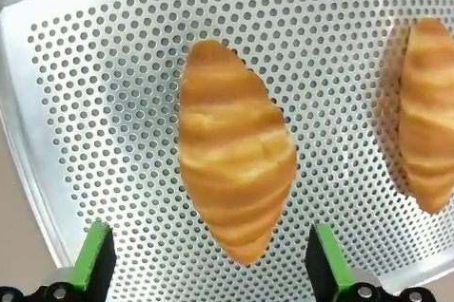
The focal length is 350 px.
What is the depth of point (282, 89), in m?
0.219
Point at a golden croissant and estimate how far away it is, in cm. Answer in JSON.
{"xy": [236, 145], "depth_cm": 18.1}
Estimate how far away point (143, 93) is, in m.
0.213
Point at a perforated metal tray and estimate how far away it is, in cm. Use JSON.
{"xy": [87, 43], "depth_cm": 20.1}
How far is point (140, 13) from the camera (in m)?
0.200
